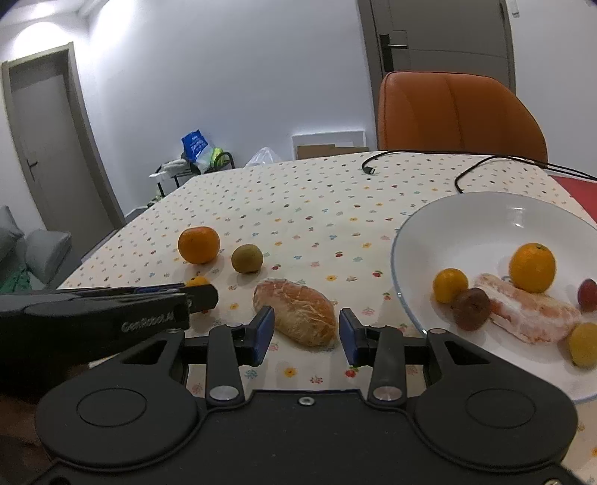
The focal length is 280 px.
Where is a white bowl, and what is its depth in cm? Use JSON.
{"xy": [410, 239], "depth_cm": 19.2}
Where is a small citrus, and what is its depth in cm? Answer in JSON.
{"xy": [450, 284], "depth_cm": 16.0}
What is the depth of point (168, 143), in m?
1.942
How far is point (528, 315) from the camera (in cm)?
12.3
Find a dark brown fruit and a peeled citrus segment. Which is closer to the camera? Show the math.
Dark brown fruit: at (471, 308), depth: about 13.9 cm
Peeled citrus segment: at (295, 315), depth: about 17.8 cm
Depths: 13.9 < 17.8
Closer: dark brown fruit
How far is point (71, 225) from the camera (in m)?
1.882
